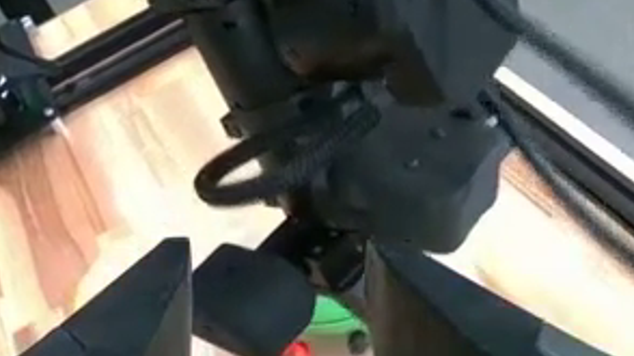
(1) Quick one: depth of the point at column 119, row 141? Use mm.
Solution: 638 mm
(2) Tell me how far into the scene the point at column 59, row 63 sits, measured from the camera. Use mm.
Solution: 707 mm
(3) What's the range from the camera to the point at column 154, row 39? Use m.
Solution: 0.713 m
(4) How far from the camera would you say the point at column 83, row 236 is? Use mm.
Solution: 573 mm
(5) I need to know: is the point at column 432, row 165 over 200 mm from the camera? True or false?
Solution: true
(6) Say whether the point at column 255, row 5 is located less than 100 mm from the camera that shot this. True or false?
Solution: false
